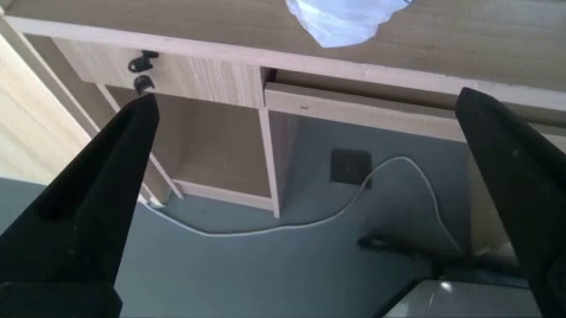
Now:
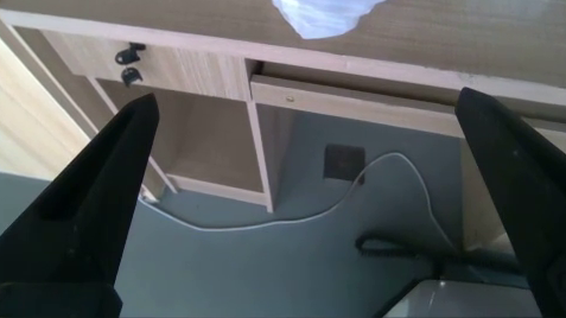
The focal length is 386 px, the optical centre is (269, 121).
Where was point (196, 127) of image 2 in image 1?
[202, 132]
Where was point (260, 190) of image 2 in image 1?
[267, 195]
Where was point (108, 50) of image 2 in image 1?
[120, 58]
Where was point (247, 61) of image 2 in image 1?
[262, 69]
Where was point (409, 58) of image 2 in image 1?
[430, 67]
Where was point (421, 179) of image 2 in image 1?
[428, 183]
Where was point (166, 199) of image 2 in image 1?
[172, 205]
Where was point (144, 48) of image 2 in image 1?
[157, 55]
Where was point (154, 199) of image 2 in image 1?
[160, 205]
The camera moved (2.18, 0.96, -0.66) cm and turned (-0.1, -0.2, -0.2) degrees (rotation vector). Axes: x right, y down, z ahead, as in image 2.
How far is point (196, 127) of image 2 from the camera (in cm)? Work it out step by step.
In image 1: (202, 132)
Lens distortion: small
With the camera's turn undone = (202, 132) rotated by (0.1, 0.2, 0.2) degrees = (203, 131)
Parallax in x = 203 - 196 = 7 px, too small to triangulate
Depth ≈ 108.0 cm
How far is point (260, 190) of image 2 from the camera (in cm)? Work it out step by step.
In image 1: (267, 195)
Lens distortion: small
With the camera's turn undone = (267, 195) rotated by (0.1, 0.2, 0.2) degrees = (268, 194)
Parallax in x = 268 - 260 = 8 px, too small to triangulate
Depth ≈ 98.6 cm
